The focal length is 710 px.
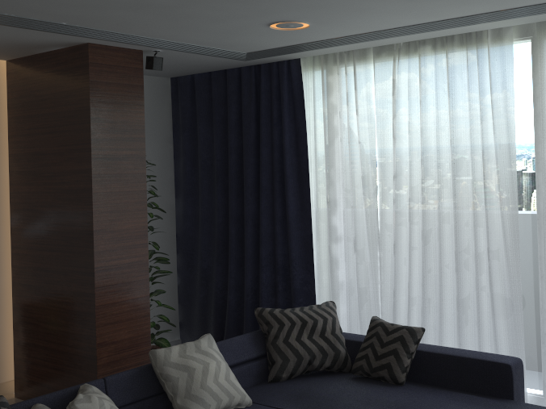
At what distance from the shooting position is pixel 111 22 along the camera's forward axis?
4178 millimetres

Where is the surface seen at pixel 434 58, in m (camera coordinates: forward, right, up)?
(4.98, 1.16, 1.04)

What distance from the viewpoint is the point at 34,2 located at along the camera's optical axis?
12.0 feet

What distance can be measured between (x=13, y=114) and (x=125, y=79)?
102 centimetres

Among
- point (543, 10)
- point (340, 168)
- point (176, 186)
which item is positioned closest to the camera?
point (543, 10)

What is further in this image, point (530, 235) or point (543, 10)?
point (530, 235)

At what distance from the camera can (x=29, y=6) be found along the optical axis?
376 cm

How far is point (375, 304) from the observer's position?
546 cm

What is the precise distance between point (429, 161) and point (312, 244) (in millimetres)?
1223

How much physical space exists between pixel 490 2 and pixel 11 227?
3832mm

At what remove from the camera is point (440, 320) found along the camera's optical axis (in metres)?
5.08

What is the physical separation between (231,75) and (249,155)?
0.73m

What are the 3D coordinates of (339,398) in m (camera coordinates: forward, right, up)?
(4.14, 0.38, -1.11)

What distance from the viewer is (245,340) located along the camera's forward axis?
4.67 m

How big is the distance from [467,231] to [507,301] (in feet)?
1.79

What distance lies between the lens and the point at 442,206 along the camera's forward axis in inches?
198

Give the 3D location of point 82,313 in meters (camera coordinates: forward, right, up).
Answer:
(5.00, -1.29, -0.73)

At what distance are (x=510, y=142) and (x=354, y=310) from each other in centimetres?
183

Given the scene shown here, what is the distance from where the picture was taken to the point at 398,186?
5.21m

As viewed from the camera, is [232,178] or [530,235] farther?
[232,178]

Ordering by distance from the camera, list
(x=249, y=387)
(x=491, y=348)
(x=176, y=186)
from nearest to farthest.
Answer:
(x=249, y=387) → (x=491, y=348) → (x=176, y=186)

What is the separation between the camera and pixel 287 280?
600cm

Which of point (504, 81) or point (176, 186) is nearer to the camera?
point (504, 81)
